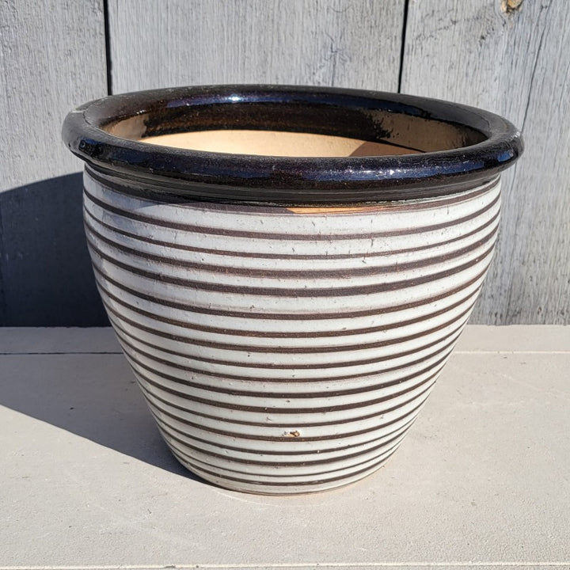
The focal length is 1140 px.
the ceramic planter at column 288, row 266 z-depth:
76.6 centimeters
depth of the pot lip at column 290, row 170:
73.4 centimeters
the point at column 120, row 214 distance from viewpoint:
80.7 centimeters
camera depth of the point at column 184, row 123:
102.9 centimeters
